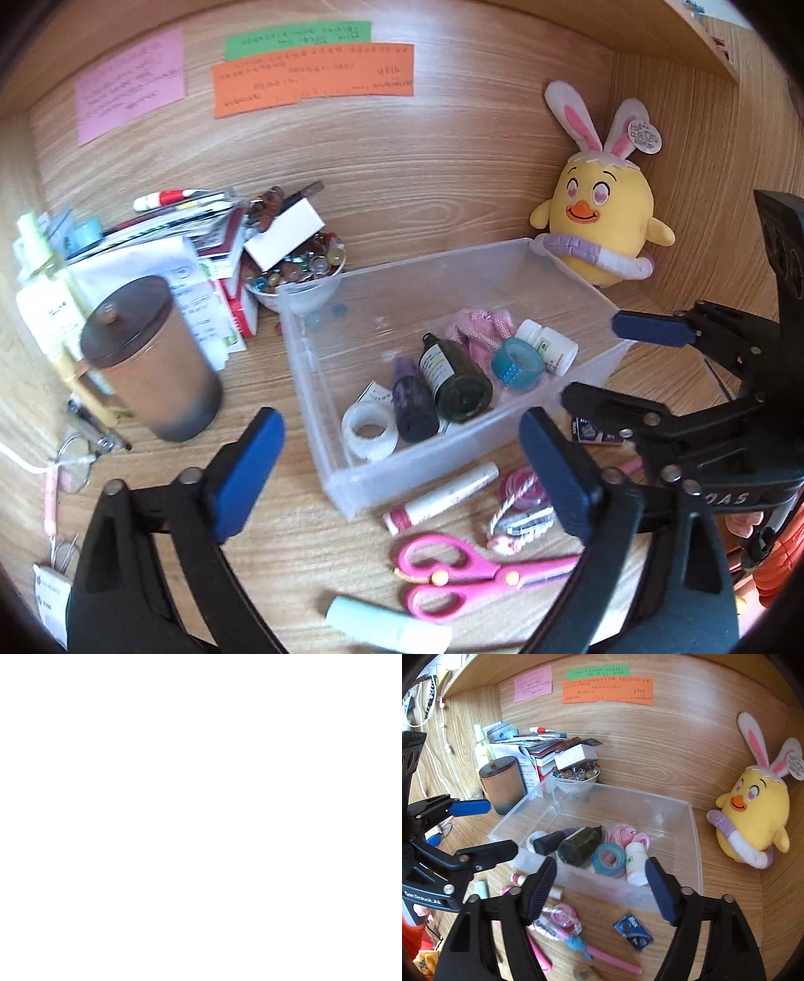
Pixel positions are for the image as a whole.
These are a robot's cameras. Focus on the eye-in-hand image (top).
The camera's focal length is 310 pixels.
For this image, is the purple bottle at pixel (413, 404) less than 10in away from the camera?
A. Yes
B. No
A. Yes
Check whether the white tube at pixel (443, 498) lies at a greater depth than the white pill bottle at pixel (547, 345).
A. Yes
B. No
B. No
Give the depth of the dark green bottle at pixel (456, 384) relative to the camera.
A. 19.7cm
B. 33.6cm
A. 19.7cm
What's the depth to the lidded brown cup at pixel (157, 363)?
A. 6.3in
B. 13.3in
A. 6.3in
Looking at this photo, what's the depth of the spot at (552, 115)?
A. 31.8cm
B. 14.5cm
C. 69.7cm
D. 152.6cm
A. 31.8cm
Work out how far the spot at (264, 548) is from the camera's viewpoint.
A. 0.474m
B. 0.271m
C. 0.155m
C. 0.155m
